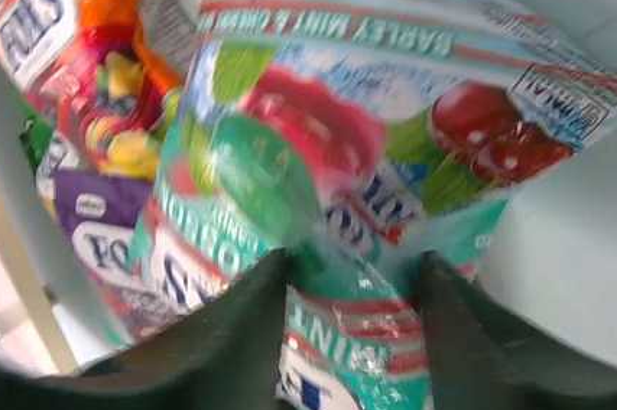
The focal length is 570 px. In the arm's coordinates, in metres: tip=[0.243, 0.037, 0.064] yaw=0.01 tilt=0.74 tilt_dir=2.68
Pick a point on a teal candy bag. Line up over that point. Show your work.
Teal candy bag: pixel (372, 100)
Where the gripper would land: (353, 254)
Offset right in the image: about 0.001 m
Offset up in the image: about 0.043 m
Image right, in the arm's axes = (cos(yaw), sin(yaw)) = (cos(0.01), sin(0.01)) = (1.000, 0.010)
Image up, in the arm's axes = (-sin(yaw), cos(yaw)) = (-0.010, 1.000)
Move = offset right * image right + offset up * image up = 0.001 * (1.000, 0.010) + 0.043 * (-0.010, 1.000) = (0.001, 0.043) m
Goal = tip + move = (0.243, 0.037) + (0.001, 0.043) = (0.244, 0.080) m
Length of the move = sqrt(0.001^2 + 0.043^2) = 0.043 m
Lined up before the move (within 0.02 m)? 0.043 >= 0.02, so no
